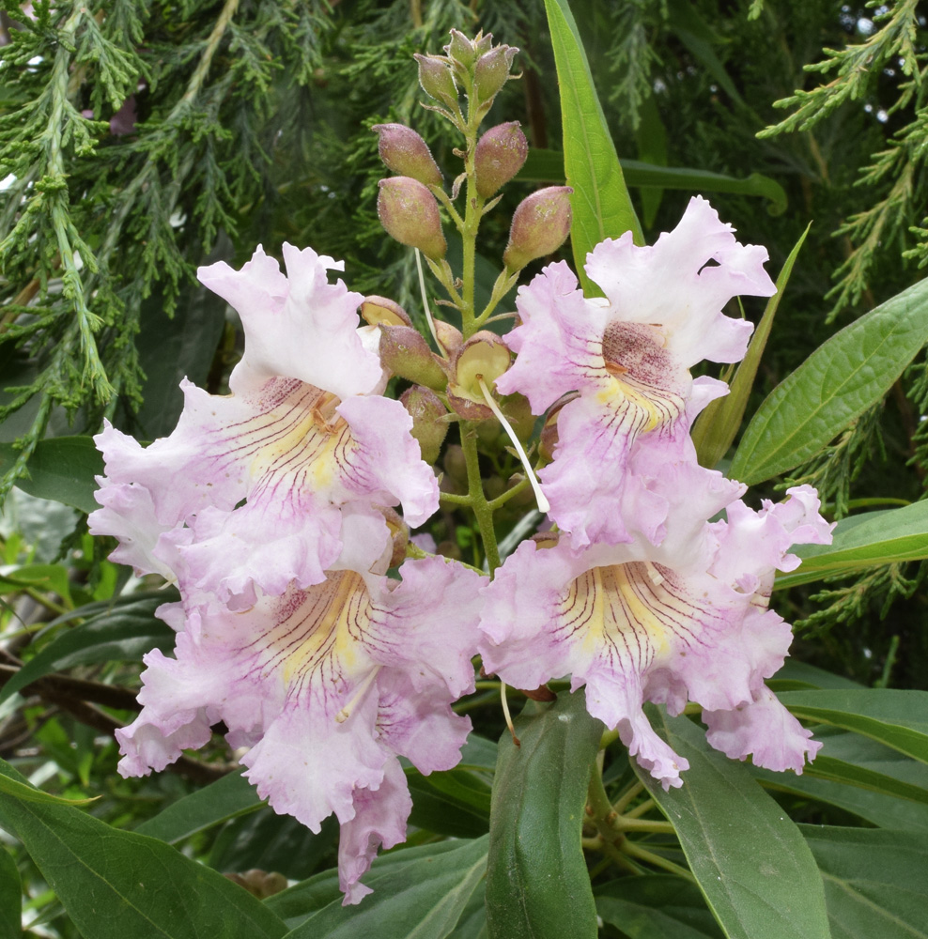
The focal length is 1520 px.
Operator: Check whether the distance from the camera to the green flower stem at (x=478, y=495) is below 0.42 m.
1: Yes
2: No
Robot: 1
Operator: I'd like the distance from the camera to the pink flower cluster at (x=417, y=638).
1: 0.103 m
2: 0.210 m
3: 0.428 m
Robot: 2
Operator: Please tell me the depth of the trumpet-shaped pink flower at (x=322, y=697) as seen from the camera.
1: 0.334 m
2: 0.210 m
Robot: 2
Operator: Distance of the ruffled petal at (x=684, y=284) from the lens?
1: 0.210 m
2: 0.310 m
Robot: 1
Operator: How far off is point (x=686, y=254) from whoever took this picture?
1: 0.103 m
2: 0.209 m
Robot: 2
